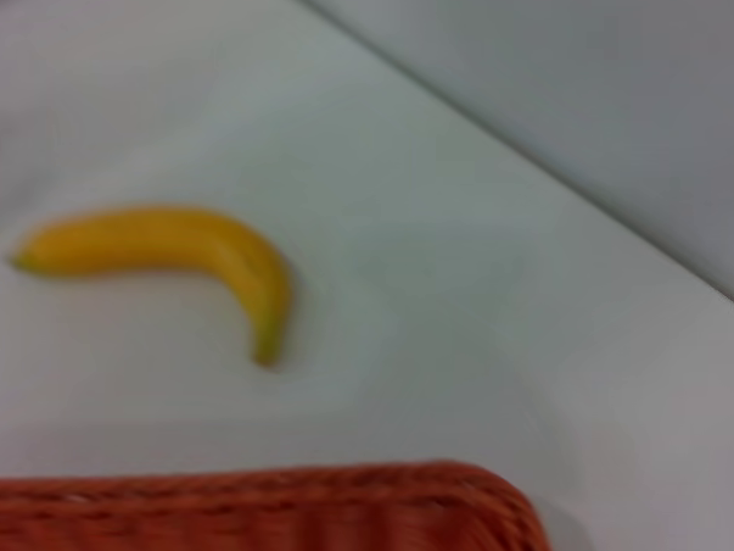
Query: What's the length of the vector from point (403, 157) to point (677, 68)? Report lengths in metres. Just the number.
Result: 0.190
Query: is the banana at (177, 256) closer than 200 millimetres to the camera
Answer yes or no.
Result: No
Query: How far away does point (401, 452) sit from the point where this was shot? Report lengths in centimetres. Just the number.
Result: 38.5
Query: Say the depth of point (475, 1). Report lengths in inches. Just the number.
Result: 17.5
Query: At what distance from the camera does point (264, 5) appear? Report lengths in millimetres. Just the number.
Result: 624
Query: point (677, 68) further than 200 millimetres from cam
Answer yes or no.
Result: Yes
